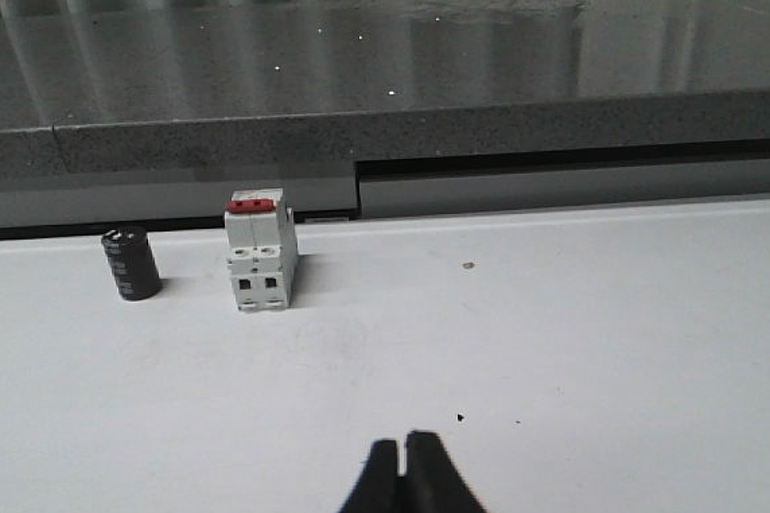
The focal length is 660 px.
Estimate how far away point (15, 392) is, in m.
0.396
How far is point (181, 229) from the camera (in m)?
0.578
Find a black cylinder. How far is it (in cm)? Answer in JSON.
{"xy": [127, 247], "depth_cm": 45.7}
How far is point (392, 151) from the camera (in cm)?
53.0
